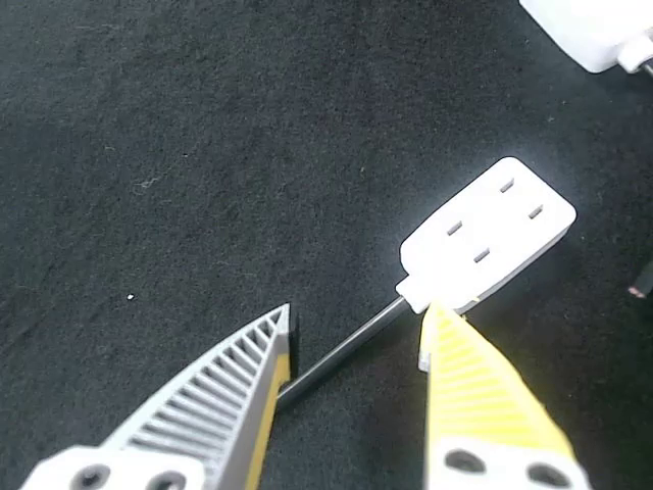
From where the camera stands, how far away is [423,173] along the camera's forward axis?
17.6cm

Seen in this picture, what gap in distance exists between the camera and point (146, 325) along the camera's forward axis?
17.8 centimetres

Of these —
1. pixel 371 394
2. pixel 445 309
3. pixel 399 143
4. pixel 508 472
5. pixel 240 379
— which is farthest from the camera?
pixel 399 143

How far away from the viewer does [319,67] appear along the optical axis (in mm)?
202

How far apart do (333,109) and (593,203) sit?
0.103m

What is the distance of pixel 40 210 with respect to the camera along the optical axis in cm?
20.8

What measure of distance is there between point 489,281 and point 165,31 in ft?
0.632

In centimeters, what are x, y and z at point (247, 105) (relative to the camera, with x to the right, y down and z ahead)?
(-3.0, -5.9, 20.4)

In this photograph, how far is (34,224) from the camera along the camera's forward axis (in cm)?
20.6

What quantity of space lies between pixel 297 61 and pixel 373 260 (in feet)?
0.324

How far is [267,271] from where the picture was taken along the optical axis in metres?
0.175

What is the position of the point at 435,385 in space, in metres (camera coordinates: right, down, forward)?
(0.026, 0.032, 0.102)

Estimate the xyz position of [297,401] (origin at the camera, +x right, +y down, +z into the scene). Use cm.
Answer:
(-0.6, 5.5, 15.7)

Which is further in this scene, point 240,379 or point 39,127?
point 39,127

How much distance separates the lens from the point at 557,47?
182mm

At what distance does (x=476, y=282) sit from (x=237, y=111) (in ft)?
0.411

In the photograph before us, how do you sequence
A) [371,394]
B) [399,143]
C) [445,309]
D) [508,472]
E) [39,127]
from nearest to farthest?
[508,472] < [445,309] < [371,394] < [399,143] < [39,127]

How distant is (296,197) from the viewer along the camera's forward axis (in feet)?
0.602

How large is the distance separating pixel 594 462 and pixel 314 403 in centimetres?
8.5

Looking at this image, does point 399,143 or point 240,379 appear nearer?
point 240,379

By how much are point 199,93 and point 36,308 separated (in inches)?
4.52

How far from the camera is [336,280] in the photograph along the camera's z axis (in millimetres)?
169

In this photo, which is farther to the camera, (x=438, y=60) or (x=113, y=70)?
(x=113, y=70)
